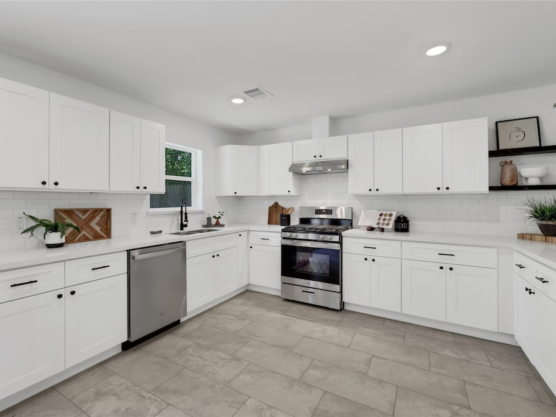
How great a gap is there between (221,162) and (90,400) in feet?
11.0

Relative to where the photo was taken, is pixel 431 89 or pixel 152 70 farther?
pixel 431 89

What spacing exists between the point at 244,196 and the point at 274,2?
3.46 meters

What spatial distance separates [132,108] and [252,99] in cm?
144

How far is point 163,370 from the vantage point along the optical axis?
2.13 meters

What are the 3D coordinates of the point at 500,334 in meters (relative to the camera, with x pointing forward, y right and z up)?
(2.71, 2.14, -1.21)

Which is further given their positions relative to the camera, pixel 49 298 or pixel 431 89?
pixel 431 89

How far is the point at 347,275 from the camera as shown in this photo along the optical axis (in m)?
3.38

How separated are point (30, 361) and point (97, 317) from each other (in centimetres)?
46

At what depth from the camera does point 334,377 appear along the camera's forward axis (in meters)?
2.11

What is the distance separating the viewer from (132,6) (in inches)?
65.3

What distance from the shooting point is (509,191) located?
3.19m

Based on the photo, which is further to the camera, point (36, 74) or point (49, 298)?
point (36, 74)

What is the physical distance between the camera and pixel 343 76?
270cm

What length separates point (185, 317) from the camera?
3.03 metres

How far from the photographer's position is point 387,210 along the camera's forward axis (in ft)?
12.4

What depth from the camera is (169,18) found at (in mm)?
1795

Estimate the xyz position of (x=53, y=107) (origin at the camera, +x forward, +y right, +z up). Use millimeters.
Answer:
(2123, -1844, 830)

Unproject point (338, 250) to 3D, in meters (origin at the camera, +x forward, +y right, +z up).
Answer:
(3.37, 0.74, -0.51)

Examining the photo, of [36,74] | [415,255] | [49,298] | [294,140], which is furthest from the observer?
[294,140]

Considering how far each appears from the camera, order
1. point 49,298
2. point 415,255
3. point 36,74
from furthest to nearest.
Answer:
point 415,255 → point 36,74 → point 49,298

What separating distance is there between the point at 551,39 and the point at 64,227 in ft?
13.7

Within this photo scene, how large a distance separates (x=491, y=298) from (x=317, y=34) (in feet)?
9.39
